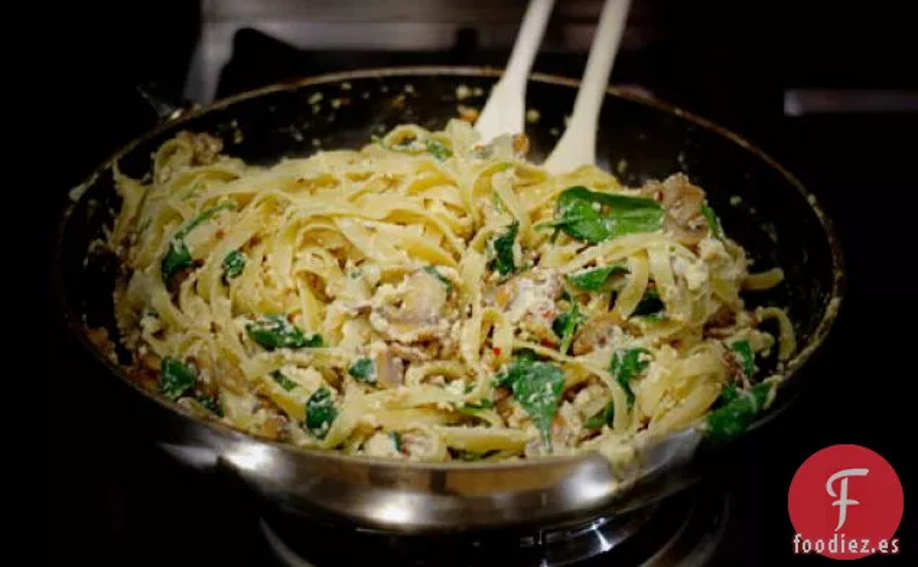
What's the end-to-end length of the green spinach leaf at <604, 215>?
49 millimetres
I'm wondering whether the sliced mushroom at <412, 309> is less wide than 16 millimetres. (yes/no)
no
